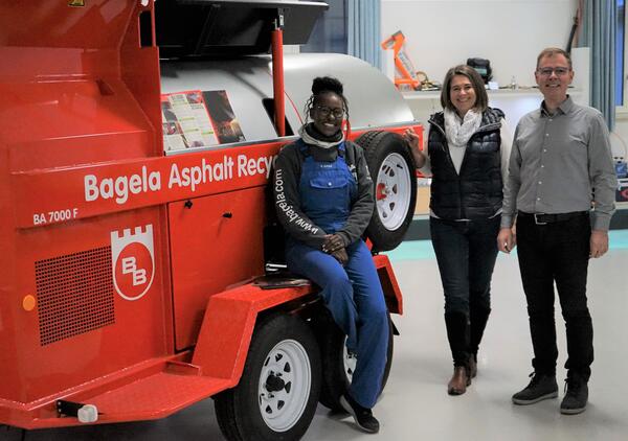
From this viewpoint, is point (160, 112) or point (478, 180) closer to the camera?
point (160, 112)

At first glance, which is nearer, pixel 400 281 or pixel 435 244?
pixel 435 244

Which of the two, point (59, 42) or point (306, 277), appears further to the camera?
point (306, 277)

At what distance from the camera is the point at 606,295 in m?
6.59

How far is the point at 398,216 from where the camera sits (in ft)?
15.5

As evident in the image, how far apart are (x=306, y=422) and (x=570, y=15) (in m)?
7.65

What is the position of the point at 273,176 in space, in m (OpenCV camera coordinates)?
(-0.18, -0.20, 4.10)

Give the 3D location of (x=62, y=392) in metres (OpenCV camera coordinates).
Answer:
(-0.88, 0.61, 3.24)

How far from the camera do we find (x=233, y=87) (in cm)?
421

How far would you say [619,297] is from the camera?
21.4 ft

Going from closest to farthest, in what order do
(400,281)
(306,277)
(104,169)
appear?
1. (104,169)
2. (306,277)
3. (400,281)

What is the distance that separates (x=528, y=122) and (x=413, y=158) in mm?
638

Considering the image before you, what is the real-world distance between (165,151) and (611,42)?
782cm

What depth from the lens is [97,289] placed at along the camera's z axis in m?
3.36

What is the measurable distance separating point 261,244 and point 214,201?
42 cm

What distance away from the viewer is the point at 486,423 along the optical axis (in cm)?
422

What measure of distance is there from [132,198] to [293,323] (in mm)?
924

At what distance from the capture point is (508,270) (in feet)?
24.6

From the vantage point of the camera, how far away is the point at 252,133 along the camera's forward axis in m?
4.11

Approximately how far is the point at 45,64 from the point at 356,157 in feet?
4.81

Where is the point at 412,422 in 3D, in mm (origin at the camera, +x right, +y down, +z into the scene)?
(455, 932, 4246)

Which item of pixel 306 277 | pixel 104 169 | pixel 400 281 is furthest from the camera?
pixel 400 281

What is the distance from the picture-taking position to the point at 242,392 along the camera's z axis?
3615 millimetres
